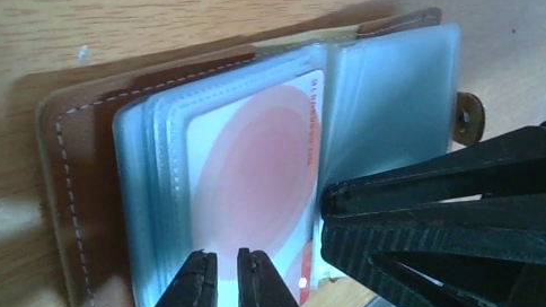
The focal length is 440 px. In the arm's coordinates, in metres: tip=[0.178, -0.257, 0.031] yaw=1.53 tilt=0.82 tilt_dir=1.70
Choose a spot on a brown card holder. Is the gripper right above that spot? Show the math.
Brown card holder: at (75, 119)
Spot straight below the gripper: (189, 250)
Offset right in the picture: about -0.020 m
Offset up in the picture: about 0.035 m
Picture right, in the arm's axes = (cos(yaw), sin(yaw)) = (cos(1.53), sin(1.53)) = (0.041, 0.999)
Picture up, in the arm's axes = (-sin(yaw), cos(yaw)) = (-0.999, 0.041)
Move = offset right * picture right + offset up * picture up = -0.020 * (0.041, 0.999) + 0.035 * (-0.999, 0.041) = (-0.036, -0.019) m
New position = tip + move = (0.178, -0.257) + (-0.036, -0.019) = (0.142, -0.276) m
Length of the move = sqrt((-0.036)^2 + (-0.019)^2) = 0.041 m
Lined up (within 0.02 m)? 0.041 >= 0.02, so no
